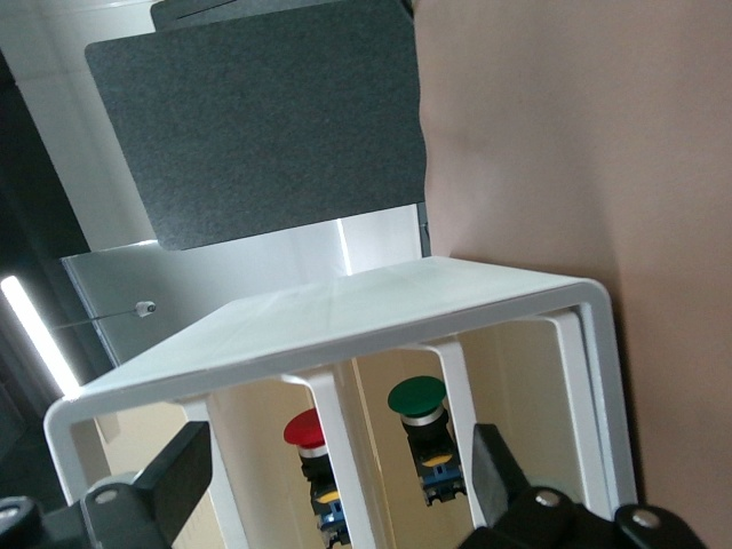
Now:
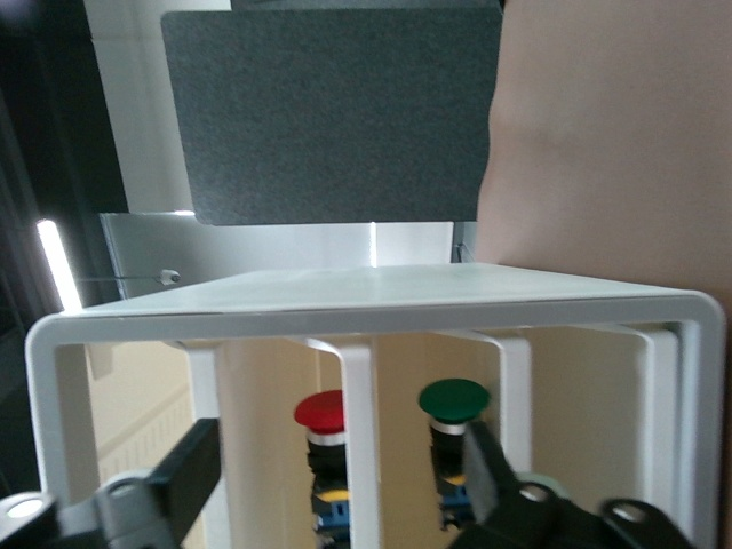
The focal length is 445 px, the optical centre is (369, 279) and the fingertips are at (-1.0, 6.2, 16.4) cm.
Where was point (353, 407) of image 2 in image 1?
[327, 424]
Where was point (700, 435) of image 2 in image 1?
[606, 395]
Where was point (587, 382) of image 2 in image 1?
[520, 362]
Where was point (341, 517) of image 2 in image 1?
[339, 513]
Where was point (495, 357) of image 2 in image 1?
[438, 359]
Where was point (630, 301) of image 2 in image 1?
[534, 297]
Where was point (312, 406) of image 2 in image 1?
[298, 427]
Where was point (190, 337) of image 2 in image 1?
[183, 394]
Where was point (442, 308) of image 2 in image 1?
[385, 333]
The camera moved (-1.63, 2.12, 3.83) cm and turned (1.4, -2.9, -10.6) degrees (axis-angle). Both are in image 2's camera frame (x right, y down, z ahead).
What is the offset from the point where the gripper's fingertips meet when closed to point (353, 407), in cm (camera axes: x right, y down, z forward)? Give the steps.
Match in image 1: (327, 424)
Lens distortion: small
Without the rotation = (327, 424) rotated by (-1.4, 2.9, 10.6) degrees = (322, 427)
Parallax in x = 322 - 353 = -31 px
Pixels from centre = 322 - 369 = -47 px
Depth = (focal length × move right - pixels from centre × move ahead) / parallax = (445 × (-1.63) - (-47) × 3.83) / (-31) = (-725.35 - (-180.01)) / (-31) = -545.34 / (-31) = 17.6 cm
Right of the camera = (x - centre x) × depth / focal length = (353 - 369) × 17.6 / 445 = -0.6 cm
Down from the camera = (y - centre y) × depth / focal length = (407 - 279) × 17.6 / 445 = 5.1 cm
Offset = (right, down, depth) - fingertips = (-0.6, 5.1, 17.6) - (-1.0, 6.2, 16.4) = (0.4, -1.1, 1.2) cm
Is that point where the fingertips would close? maybe
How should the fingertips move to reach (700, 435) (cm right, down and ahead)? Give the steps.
Match in image 1: (606, 395)
Lens distortion: small
Without the rotation = (606, 395) rotated by (-1.4, 2.9, 10.6) degrees = (610, 455)
Parallax in x = 610 - 700 = -90 px
Pixels from centre = 610 - 369 = 241 px
Depth = (focal length × move right - pixels from centre × move ahead) / parallax = (445 × (-1.63) - 241 × 3.83) / (-90) = (-725.35 - 923.03) / (-90) = -1648.38 / (-90) = 18.3 cm
Right of the camera ≈ 13.8 cm
Down from the camera ≈ 6.5 cm
Offset = (right, down, depth) - fingertips = (13.8, 6.5, 18.3) - (-1.0, 6.2, 16.4) = (14.8, 0.3, 1.9) cm
Is that point where the fingertips would close? no
